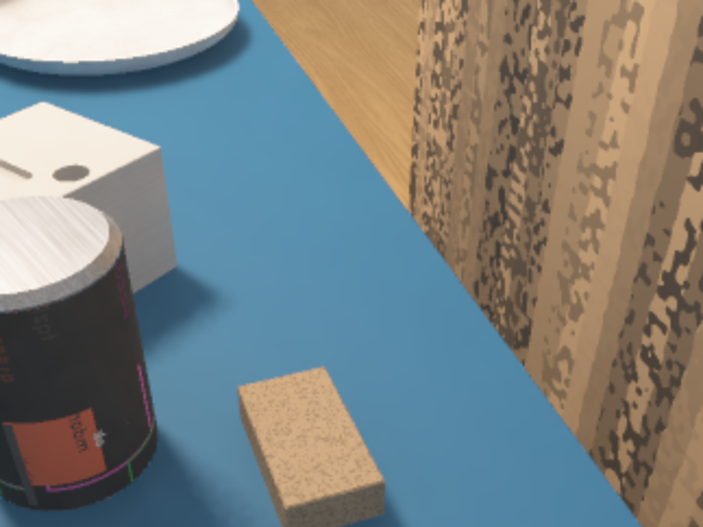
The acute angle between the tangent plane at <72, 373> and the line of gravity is 0 deg.
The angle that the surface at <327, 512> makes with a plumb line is 0 deg.
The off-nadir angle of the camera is 56 deg.
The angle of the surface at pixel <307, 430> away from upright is 90 deg.
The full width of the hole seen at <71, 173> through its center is 1.8 cm.
